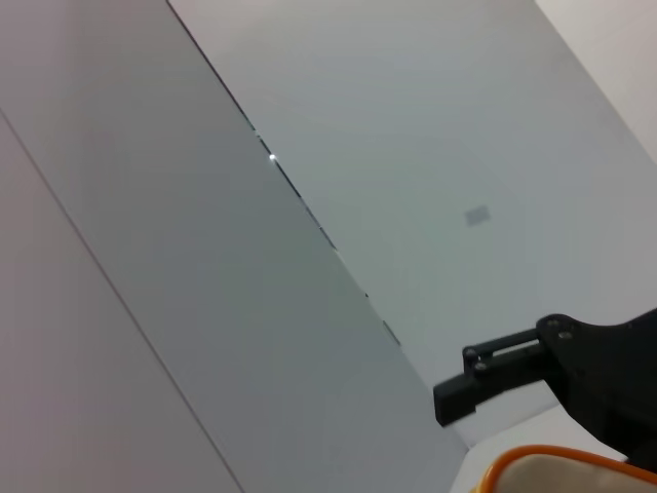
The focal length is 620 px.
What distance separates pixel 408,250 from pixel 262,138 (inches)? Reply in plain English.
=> It's about 10.5 in.
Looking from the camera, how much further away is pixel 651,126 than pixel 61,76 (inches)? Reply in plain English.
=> Around 9.0 in, I think.
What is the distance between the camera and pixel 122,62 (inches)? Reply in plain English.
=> 29.5 in, roughly.
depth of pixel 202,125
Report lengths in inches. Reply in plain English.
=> The camera is 32.1 in from pixel 202,125.
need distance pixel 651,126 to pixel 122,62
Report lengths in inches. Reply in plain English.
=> Around 28.0 in.
